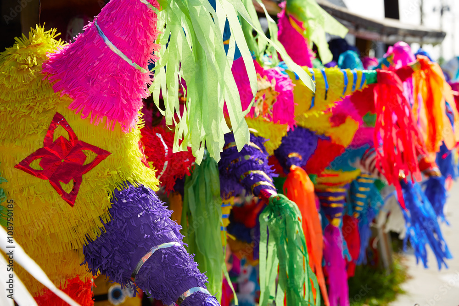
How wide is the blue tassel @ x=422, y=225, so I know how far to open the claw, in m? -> About 0.10 m.
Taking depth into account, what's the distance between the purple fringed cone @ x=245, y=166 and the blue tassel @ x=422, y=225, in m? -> About 0.84 m.
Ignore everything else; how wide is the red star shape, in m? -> About 0.17 m.
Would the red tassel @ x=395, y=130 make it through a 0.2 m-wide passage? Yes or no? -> Yes.
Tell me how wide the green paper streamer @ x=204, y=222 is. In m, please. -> About 0.10 m.
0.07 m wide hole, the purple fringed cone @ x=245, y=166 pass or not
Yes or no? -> No.
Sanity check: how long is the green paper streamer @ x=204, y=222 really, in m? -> About 0.35 m.
